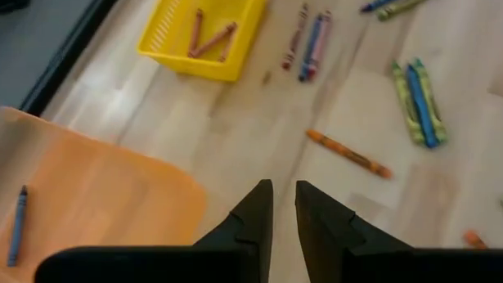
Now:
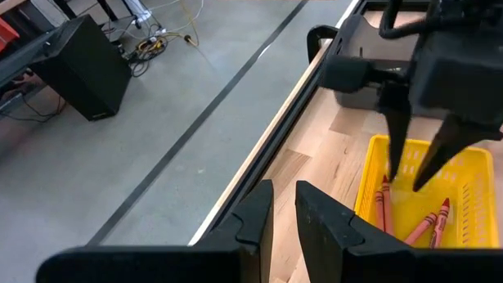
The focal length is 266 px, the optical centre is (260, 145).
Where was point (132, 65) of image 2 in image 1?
out of view
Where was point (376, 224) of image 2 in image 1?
[191, 36]
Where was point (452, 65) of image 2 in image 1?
moved
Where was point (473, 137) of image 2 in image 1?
moved
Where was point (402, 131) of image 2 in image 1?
moved
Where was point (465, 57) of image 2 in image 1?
moved
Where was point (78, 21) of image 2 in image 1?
out of view
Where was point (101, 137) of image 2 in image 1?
[17, 33]
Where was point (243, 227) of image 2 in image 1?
on the gripper
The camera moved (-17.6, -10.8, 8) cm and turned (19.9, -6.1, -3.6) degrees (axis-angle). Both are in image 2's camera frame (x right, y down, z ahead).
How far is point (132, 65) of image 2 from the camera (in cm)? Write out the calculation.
In image 1: out of view, so can't triangulate
Depth ≈ 253.9 cm
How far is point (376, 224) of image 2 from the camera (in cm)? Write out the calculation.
In image 1: (191, 36)
Lens distortion: small
Corrected for the turn = (191, 36) rotated by (-19.9, 6.1, 3.6) degrees = (228, 132)
Parallax in x = 228 − 376 = -148 px
Pixels from centre = 228 − 260 = -32 px
Depth = (focal length × move right − pixels from centre × move ahead) ÷ parallax = (266 × (-17.6) − (-32) × 8) ÷ (-148) = (-4681.6 − (-256)) ÷ (-148) = -4425.6 ÷ (-148) = 29.9 cm
